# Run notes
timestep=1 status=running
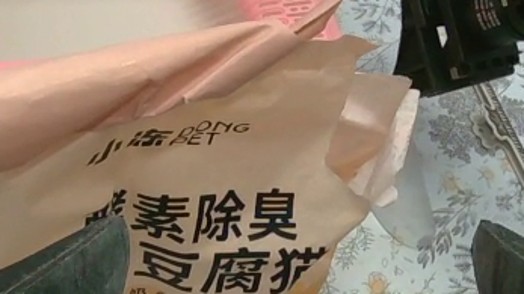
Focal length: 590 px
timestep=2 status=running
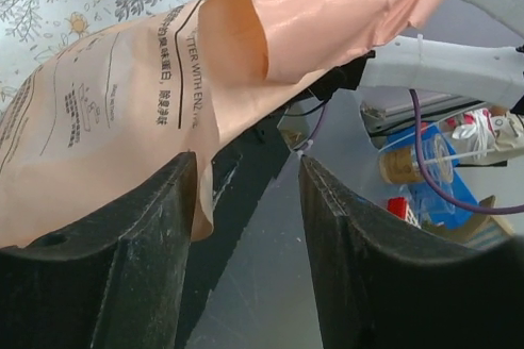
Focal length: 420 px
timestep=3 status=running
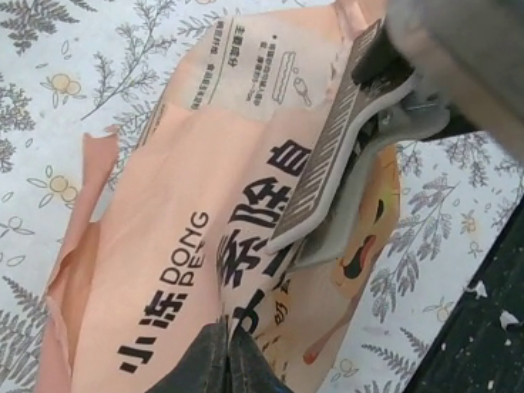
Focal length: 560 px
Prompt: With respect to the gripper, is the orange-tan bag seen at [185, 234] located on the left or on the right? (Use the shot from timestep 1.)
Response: left

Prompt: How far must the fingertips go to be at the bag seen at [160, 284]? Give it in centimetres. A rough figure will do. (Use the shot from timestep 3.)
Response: 4cm

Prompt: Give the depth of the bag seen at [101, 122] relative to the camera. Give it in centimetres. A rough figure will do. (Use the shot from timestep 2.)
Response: 20cm

